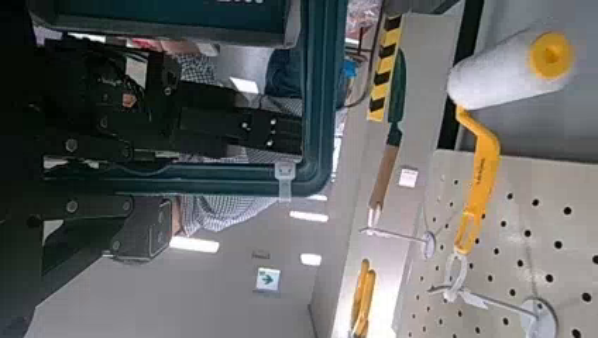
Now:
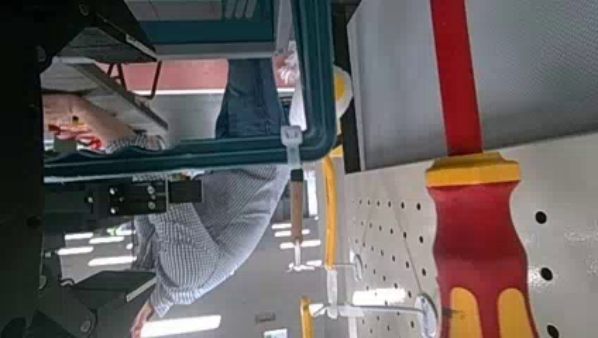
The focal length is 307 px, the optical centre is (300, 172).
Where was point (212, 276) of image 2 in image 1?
[246, 211]
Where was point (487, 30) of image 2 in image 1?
out of view
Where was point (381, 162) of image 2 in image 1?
hidden
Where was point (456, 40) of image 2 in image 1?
moved
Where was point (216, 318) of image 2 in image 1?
[214, 245]
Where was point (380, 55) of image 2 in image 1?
[534, 26]
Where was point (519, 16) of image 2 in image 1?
out of view
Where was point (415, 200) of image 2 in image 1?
[563, 203]
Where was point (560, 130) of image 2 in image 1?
out of view
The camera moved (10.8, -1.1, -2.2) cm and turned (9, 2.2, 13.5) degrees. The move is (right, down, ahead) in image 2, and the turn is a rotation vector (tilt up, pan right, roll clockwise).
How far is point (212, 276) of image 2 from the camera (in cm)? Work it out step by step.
Match in image 1: (246, 211)
Lens distortion: small
Corrected for the turn = (246, 211) rotated by (-9, -2.2, -13.5) degrees = (249, 275)
Shift in x = 249 - 212 = 37 px
Pixels from centre = 249 - 300 = -51 px
Depth = (focal length * move right - pixels from centre * move ahead) / shift = (307 * 10.8 - (-51) * (-2.2)) / 37 = (3315.6 - 112.2) / 37 = 3203.4 / 37 = 86.6 cm
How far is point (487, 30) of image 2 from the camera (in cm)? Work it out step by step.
Match in image 1: out of view, so can't triangulate
Depth: about 22.5 cm
